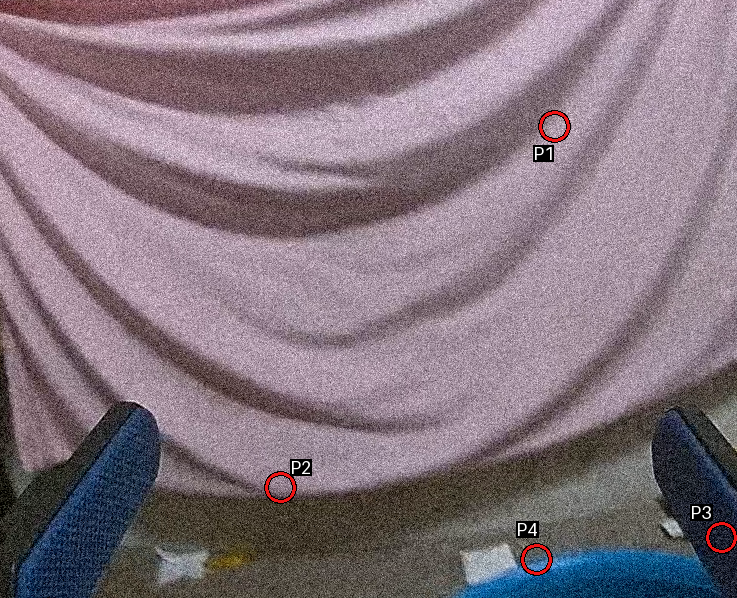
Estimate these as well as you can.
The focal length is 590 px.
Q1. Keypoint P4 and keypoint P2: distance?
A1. approx. 496 mm

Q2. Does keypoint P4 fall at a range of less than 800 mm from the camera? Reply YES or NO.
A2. NO

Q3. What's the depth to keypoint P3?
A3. approx. 79 mm

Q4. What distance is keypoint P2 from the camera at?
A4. approx. 1030 mm

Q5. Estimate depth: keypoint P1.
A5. approx. 904 mm

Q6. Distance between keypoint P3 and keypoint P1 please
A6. approx. 918 mm

